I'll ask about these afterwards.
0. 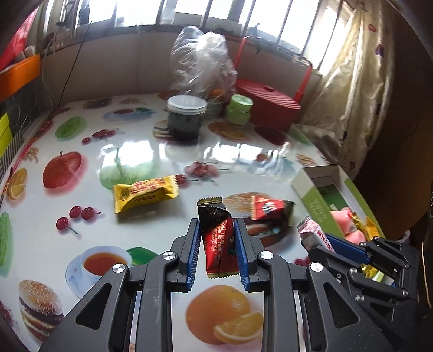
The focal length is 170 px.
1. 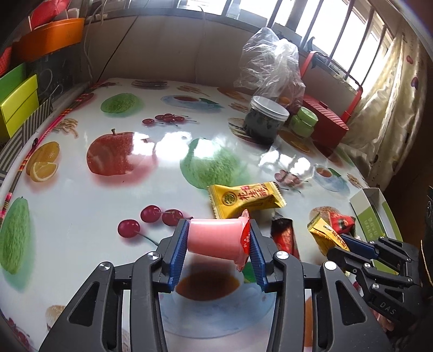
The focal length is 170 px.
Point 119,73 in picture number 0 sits 35.5 centimetres from the camera.
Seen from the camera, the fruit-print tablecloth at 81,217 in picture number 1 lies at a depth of 11.6 centimetres.
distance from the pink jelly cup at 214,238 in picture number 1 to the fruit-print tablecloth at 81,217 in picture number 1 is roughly 12.5 centimetres
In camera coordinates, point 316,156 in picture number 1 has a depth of 31.0 centimetres.
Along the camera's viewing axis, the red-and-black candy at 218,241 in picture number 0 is 10.4 centimetres out.
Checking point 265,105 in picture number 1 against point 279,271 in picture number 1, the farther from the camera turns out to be point 265,105 in picture number 1.
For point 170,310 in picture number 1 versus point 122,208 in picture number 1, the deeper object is point 122,208 in picture number 1.
